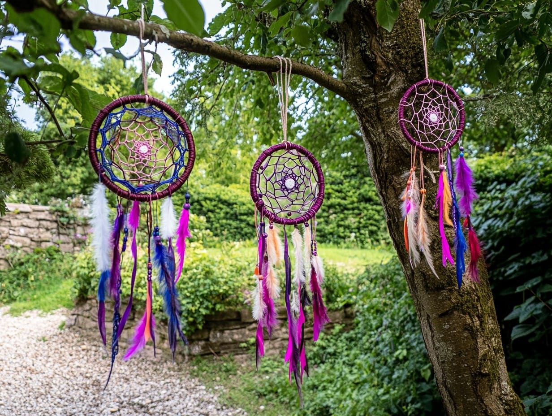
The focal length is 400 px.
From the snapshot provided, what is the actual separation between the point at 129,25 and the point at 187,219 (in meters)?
0.54

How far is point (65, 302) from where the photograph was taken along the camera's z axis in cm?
675

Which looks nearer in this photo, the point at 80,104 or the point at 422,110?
the point at 80,104

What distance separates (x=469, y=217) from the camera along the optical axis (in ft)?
4.51

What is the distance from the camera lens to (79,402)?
3.81 meters

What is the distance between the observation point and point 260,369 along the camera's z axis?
4375 mm

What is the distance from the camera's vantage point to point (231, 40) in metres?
2.04

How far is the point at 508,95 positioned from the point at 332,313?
12.0 feet

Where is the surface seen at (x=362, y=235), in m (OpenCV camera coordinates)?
(2.03, 0.64, 9.41)

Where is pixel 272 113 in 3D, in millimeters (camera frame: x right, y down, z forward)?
(-28, -695, 2949)

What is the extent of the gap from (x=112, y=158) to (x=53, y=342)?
5227mm

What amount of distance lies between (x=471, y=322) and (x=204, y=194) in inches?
330

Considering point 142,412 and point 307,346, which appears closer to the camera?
point 142,412

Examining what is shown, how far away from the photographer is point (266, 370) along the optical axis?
4.36 meters

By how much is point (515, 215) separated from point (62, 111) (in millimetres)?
10130

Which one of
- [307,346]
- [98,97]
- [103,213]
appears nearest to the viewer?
[103,213]

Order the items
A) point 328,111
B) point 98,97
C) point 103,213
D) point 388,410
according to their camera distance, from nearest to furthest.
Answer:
point 103,213 → point 98,97 → point 388,410 → point 328,111

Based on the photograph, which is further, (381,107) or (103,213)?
(381,107)

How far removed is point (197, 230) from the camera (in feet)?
20.7

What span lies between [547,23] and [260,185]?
1052 mm

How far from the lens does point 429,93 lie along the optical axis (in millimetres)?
1392

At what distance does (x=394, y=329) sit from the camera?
11.0 ft

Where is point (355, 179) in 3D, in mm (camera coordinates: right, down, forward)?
(1904, -692, 9578)
